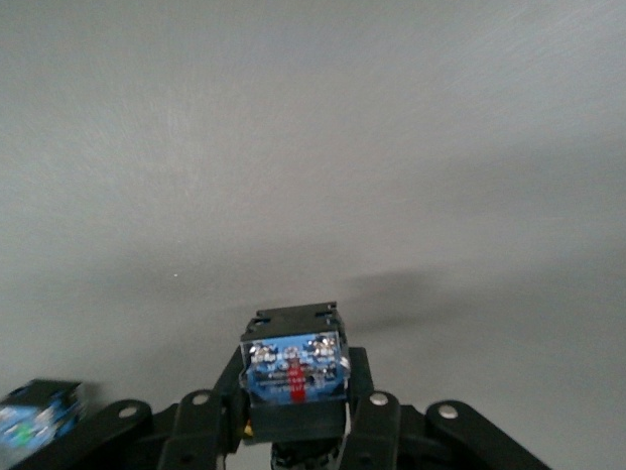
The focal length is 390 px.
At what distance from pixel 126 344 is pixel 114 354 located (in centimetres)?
1.1

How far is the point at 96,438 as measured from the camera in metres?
0.10

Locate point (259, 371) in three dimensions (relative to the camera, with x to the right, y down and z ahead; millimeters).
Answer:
(-18, 45, 128)

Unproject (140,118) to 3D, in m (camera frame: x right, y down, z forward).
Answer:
(-0.091, -0.061, 0.206)

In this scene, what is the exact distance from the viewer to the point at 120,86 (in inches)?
7.99

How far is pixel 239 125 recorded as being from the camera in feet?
0.66

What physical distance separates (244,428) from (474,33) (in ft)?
0.65

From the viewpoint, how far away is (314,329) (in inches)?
5.23

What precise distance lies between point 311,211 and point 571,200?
0.434 ft

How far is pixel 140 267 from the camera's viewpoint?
22.3 centimetres

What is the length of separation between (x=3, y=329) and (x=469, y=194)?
0.28 meters

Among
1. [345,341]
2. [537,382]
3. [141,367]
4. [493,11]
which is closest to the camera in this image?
[345,341]

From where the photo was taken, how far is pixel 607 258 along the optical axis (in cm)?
19.9

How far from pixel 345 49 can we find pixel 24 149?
7.14 inches

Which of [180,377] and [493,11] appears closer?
[493,11]

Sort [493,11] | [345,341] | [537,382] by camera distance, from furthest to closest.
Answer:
[537,382]
[493,11]
[345,341]

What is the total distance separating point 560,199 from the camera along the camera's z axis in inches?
7.68

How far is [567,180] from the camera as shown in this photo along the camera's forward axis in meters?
0.19

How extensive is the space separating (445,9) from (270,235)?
0.14 m

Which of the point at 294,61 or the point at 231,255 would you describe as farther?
the point at 231,255

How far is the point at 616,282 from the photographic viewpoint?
201 mm

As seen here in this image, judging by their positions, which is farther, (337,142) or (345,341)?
(337,142)

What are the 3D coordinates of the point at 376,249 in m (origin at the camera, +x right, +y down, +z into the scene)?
(0.034, 0.008, 0.209)
